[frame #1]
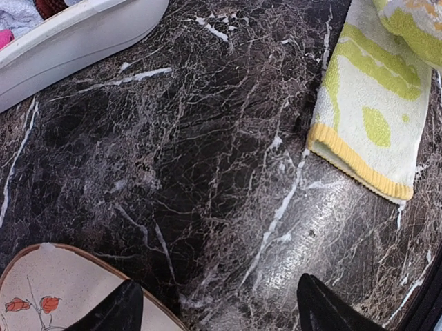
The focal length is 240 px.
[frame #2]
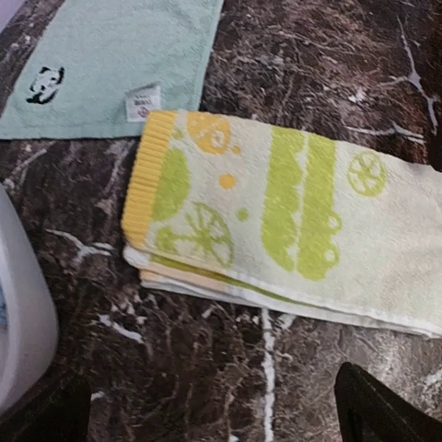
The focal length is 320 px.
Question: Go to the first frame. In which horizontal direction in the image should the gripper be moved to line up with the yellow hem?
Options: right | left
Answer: right

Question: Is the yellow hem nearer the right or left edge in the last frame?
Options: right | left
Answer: left

